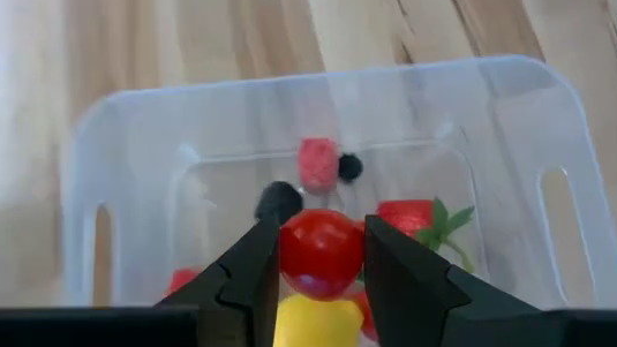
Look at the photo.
Please identify which of the small red tomato near 321,253 and the spot at 130,173 is nearest the camera.
=> The small red tomato near 321,253
What distance is the spot at 328,182 from the camera at?
=> Around 19.6 centimeters
What's the distance to the spot at 502,150 from the camera position?
=> Around 21.1 centimeters
How far back from the lens is the spot at 476,244?
=> Around 20.1 centimeters
